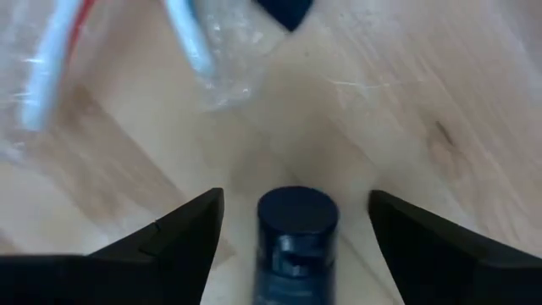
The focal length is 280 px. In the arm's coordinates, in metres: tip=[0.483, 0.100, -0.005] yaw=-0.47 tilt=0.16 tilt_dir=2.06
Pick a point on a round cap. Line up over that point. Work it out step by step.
Round cap: pixel (296, 215)
Where the gripper would land: (298, 200)
Offset right in the image: about 0.000 m
Offset up in the image: about 0.001 m
Image right, in the arm's axes = (cos(yaw), sin(yaw)) = (cos(-0.47), sin(-0.47)) = (0.892, -0.453)
Image up, in the arm's axes = (-sin(yaw), cos(yaw)) = (0.453, 0.892)
Move = offset right * image right + offset up * image up = 0.000 * (0.892, -0.453) + 0.001 * (0.453, 0.892) = (0.000, 0.001) m
New position = tip + move = (0.483, 0.100) + (0.000, 0.001) = (0.483, 0.101) m
Distance to move = sqrt(0.000^2 + 0.001^2) = 0.001 m
Lined up to begin with (within 0.02 m)? 0.001 < 0.02, so yes
